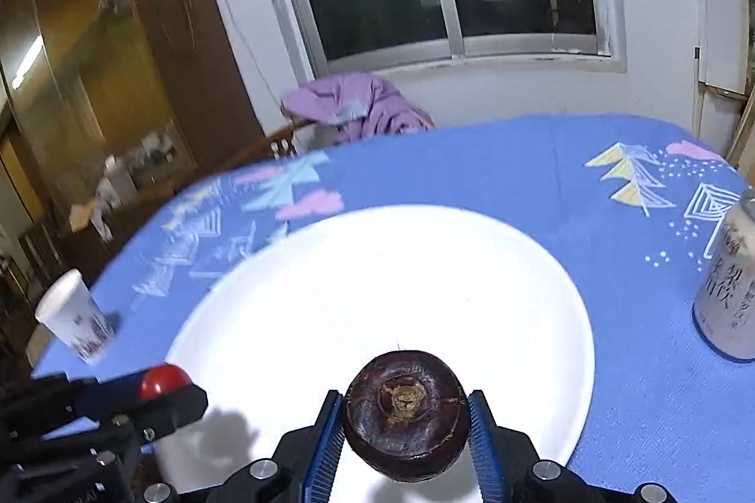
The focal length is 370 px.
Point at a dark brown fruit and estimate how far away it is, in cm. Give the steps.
Pixel: (406, 405)
Endpoints: (365, 462), (450, 369)
Size in pixels = √((450 − 365)² + (462 − 369)²) = 126 px
Physical size ≈ 3.9 cm
Depth = focal length × physical size / size in pixels = 370 × 3.9 / 126 = 11.5 cm
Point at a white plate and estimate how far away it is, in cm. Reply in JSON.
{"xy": [459, 286], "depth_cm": 24.3}
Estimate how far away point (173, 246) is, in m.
0.428
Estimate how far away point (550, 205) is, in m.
0.303
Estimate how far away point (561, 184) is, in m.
0.323
